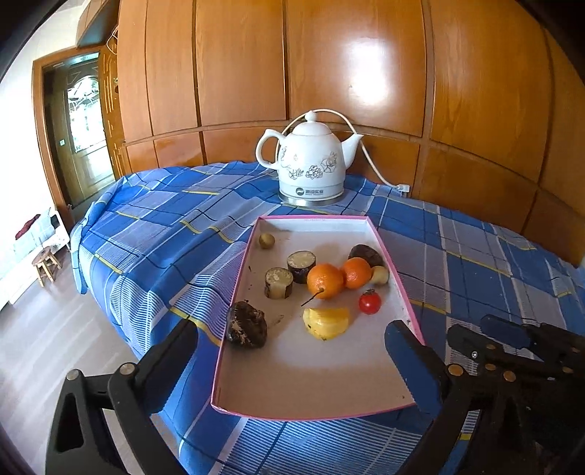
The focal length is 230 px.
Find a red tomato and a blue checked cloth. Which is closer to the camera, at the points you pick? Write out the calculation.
Red tomato: pixel (370, 302), depth ≈ 22.9 cm
Blue checked cloth: pixel (157, 251), depth ≈ 33.9 cm
Comparison: 22.9 < 33.9
Closer to the camera: red tomato
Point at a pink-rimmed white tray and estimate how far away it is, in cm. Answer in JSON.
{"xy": [299, 376], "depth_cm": 18.8}
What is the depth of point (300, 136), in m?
0.41
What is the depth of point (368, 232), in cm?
35.2
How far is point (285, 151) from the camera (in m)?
0.43
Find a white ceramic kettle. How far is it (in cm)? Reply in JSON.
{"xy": [311, 164], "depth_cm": 41.4}
